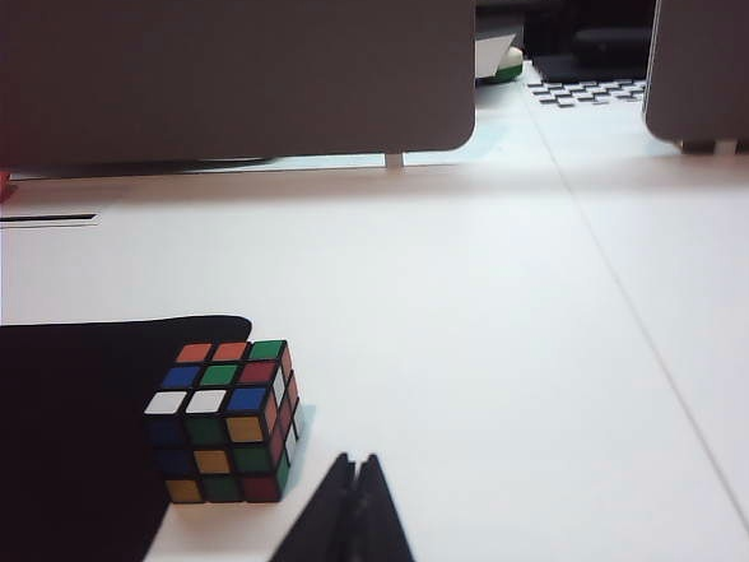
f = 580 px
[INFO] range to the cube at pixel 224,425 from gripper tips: 0.193 m
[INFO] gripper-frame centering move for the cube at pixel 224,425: 0.081 m left / 0.125 m down
